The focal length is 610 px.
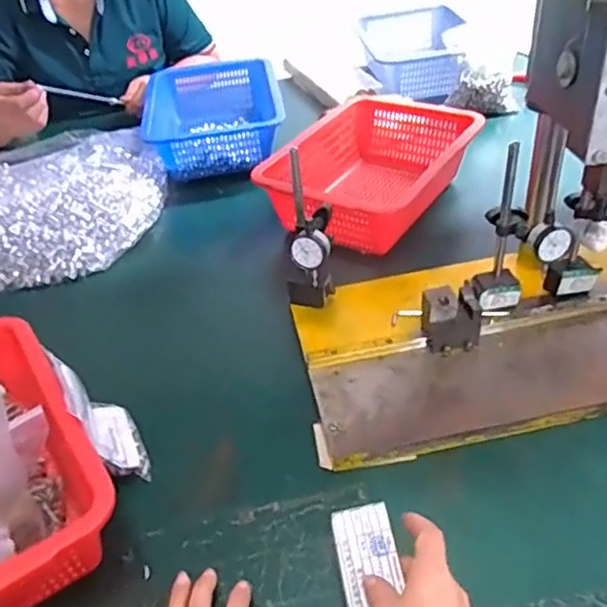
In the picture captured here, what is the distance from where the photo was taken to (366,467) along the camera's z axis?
1.873 ft

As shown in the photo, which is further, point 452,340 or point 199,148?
point 199,148

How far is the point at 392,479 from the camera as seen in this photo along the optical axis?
56.2cm

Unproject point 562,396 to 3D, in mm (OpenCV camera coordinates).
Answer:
(251, 91, 599)

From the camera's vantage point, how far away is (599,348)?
24.90 inches

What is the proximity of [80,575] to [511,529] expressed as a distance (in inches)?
14.23

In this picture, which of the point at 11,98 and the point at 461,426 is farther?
the point at 11,98

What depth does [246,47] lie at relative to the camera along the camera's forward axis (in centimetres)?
147.3

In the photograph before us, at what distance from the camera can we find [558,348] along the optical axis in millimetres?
644

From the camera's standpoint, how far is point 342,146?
1.05 m

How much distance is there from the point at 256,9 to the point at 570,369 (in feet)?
3.81

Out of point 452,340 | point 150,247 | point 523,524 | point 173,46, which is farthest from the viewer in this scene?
point 173,46

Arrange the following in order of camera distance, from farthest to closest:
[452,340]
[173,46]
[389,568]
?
1. [173,46]
2. [452,340]
3. [389,568]

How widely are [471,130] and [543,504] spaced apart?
0.57 meters

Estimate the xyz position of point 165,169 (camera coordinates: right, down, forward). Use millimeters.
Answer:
(-238, -231, 1066)

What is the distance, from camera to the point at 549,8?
597mm

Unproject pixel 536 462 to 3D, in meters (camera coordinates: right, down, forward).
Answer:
(0.211, 0.144, 0.557)

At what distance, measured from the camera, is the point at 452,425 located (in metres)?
0.58

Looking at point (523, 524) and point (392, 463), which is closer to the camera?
point (523, 524)

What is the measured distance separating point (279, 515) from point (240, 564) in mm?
54

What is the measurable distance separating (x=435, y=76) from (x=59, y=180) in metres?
0.72

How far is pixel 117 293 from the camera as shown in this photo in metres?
0.93

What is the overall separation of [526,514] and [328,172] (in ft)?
2.13
